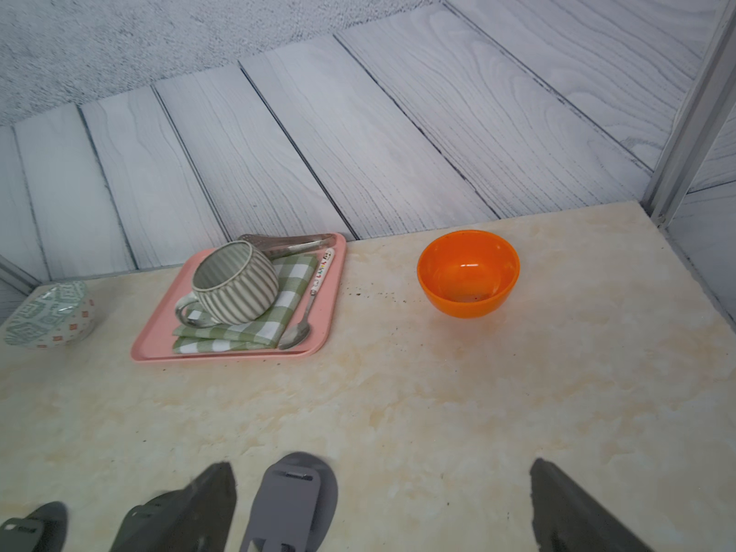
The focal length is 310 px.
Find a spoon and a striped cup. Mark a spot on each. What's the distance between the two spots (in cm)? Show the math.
Spoon: pixel (295, 334), depth ≈ 39.1 cm
Striped cup: pixel (234, 292), depth ≈ 37.5 cm
Difference in the image plane ≈ 8.6 cm
Depth difference = 39.1 − 37.5 = 1.6 cm
Total distance = √(difference in the image plane² + depth difference²) = √(8.6² + 1.6²) = 8.7 cm
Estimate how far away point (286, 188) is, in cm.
47.8
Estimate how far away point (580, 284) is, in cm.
36.7
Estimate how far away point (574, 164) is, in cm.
39.9
